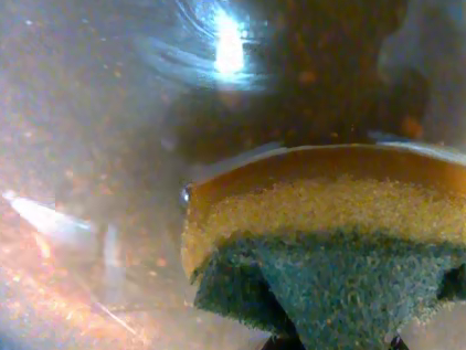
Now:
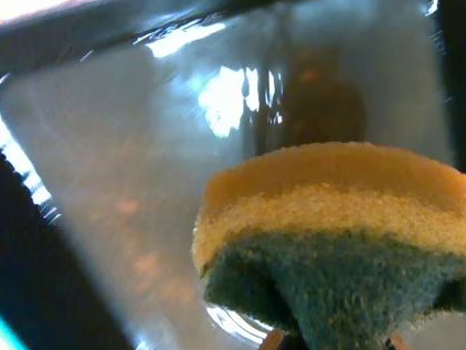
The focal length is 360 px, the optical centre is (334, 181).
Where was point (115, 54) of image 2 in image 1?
out of view
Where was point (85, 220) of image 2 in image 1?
out of view
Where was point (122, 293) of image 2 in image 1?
out of view
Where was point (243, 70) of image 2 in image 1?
out of view
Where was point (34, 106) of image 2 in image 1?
out of view
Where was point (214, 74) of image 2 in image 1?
out of view
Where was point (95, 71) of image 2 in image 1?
out of view
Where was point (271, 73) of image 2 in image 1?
out of view
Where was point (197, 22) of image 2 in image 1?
out of view
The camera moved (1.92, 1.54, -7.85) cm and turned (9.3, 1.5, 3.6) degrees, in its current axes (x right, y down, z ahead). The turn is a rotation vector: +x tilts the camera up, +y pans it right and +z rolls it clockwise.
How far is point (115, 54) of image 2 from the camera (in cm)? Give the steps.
Same point in image 1: out of view, so can't triangulate
Depth ≈ 13.0 cm
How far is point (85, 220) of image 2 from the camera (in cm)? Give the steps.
Same point in image 1: out of view, so can't triangulate
Depth ≈ 15.2 cm
